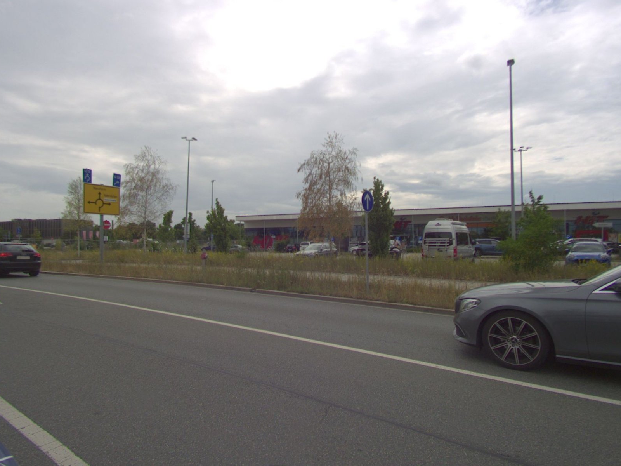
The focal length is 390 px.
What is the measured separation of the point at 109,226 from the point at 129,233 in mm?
2114

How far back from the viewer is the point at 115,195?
732 inches

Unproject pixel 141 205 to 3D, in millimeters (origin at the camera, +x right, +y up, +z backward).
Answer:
(-12437, 1961, -27646)

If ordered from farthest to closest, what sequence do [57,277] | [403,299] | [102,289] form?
1. [57,277]
2. [102,289]
3. [403,299]

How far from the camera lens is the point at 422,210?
5969 cm

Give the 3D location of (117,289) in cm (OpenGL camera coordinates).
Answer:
(-601, -171, -1167)

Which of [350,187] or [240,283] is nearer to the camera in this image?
[240,283]

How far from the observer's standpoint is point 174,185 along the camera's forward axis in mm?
28196

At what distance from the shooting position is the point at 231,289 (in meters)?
11.6

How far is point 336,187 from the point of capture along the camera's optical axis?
18.2 metres

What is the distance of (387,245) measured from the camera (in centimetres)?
2387

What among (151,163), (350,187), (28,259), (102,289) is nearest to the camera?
(102,289)

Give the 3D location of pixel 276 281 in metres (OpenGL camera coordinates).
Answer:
(-1.19, -1.66, -13.55)

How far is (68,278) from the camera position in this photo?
15.4 m

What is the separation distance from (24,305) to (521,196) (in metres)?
42.0

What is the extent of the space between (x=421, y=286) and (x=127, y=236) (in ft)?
69.2

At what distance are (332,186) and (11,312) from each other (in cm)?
1368

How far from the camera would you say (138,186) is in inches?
1036

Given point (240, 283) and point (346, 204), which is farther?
point (346, 204)

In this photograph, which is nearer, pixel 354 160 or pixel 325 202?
pixel 325 202

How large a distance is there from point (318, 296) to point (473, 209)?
5274 centimetres

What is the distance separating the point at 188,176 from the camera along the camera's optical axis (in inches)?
1305

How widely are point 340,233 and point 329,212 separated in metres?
1.50
